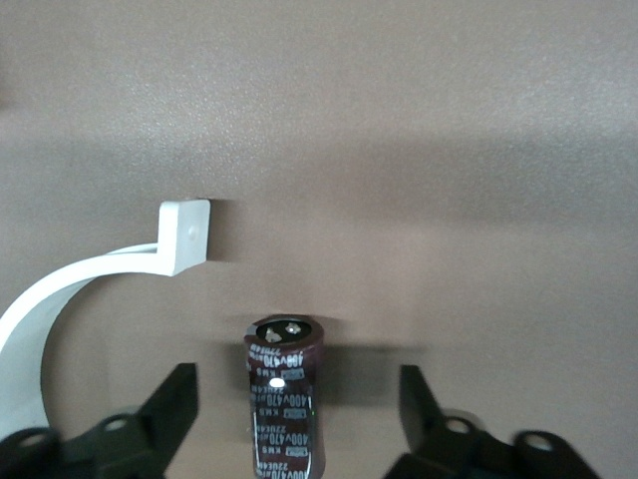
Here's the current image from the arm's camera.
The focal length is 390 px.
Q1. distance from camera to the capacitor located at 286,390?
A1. 13.4 cm

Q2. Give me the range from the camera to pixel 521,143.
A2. 13.4 cm

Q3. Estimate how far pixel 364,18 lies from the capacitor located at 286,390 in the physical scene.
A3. 13.0 cm

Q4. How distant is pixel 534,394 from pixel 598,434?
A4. 3.1 cm

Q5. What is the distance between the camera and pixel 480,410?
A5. 15.9 cm

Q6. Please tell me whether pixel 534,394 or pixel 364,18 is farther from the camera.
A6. pixel 534,394

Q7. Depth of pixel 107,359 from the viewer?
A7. 17.3 cm

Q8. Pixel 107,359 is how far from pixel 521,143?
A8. 19.2 cm

